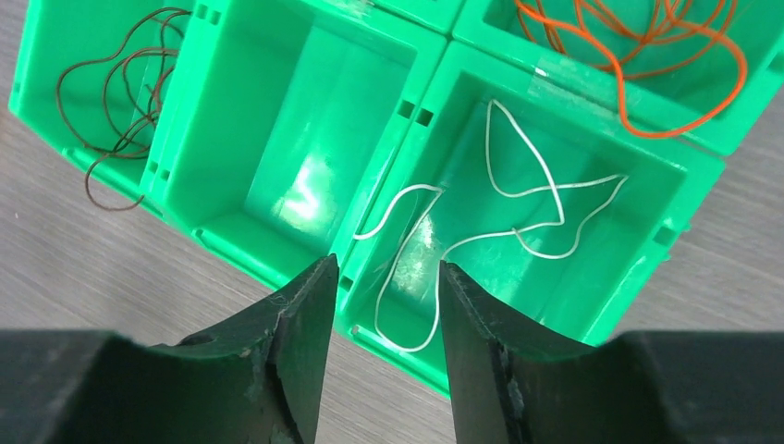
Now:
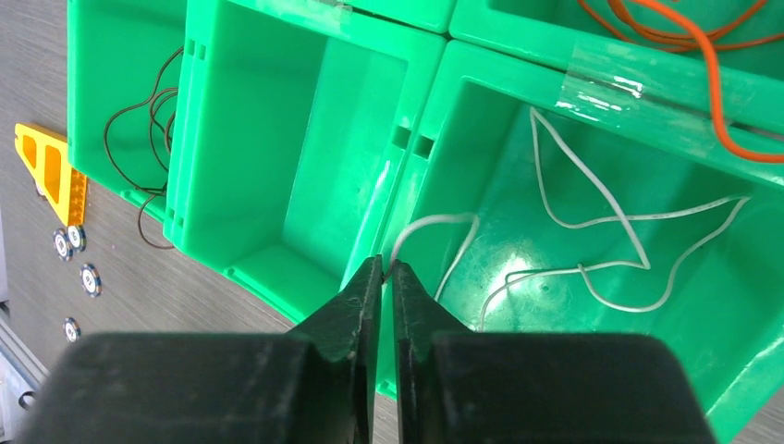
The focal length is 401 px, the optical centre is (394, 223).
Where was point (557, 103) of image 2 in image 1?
[526, 93]
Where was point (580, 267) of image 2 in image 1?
[514, 230]
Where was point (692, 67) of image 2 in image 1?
[608, 78]
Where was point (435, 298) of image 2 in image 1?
[396, 257]
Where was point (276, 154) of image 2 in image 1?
[255, 124]
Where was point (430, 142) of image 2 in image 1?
[430, 115]
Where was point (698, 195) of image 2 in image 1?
[594, 178]
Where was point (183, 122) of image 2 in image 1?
[182, 80]
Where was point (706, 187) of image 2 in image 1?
[600, 172]
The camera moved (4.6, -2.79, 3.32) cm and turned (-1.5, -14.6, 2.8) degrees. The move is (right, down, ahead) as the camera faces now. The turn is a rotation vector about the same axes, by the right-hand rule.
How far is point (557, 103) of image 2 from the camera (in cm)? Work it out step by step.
Same point in image 1: (526, 93)
Lens distortion: small
Corrected for the turn = (526, 93) rotated by (1.5, 14.6, -2.8) degrees = (646, 54)
Shift in x = 646 - 557 = 89 px
Pixels from centre = 646 - 394 = 252 px
Depth = (focal length * move right - pixels from centre * move ahead) / shift = (401 * 4.6 - 252 * 3.32) / 89 = (1844.6 - 836.64) / 89 = 1007.96 / 89 = 11.3 cm
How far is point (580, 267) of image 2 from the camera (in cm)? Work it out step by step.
Same point in image 1: (514, 230)
Lens distortion: small
Corrected for the turn = (514, 230) rotated by (1.5, 14.6, -2.8) degrees = (637, 210)
Shift in x = 637 - 580 = 57 px
Pixels from centre = 637 - 394 = 243 px
Depth = (focal length * move right - pixels from centre * move ahead) / shift = (401 * 4.6 - 243 * 3.32) / 57 = (1844.6 - 806.76) / 57 = 1037.84 / 57 = 18.2 cm
